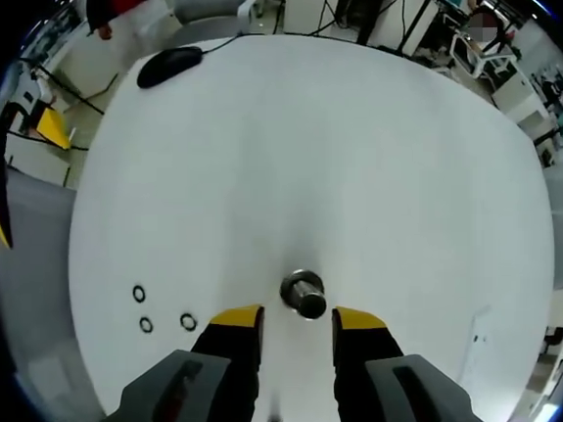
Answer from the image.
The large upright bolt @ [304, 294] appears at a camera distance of eleven centimetres.
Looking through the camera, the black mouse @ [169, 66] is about twenty-two centimetres away.
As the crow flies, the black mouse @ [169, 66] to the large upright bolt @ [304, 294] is thirty-four centimetres.
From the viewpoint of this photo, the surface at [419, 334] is sixteen centimetres away.
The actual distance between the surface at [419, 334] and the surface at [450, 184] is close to nineteen centimetres.
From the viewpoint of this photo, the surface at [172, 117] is twenty-one centimetres away.
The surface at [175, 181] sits nineteen centimetres from the camera.
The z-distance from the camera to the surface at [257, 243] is eighteen centimetres.
